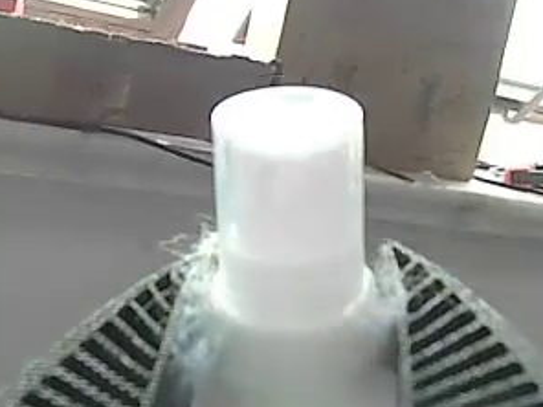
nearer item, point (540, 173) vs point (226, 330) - point (226, 330)
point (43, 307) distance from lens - 19 inches
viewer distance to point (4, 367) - 19 inches
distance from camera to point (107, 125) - 18 inches
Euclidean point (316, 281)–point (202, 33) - 35 inches
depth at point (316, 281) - 5 inches
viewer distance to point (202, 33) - 38 inches
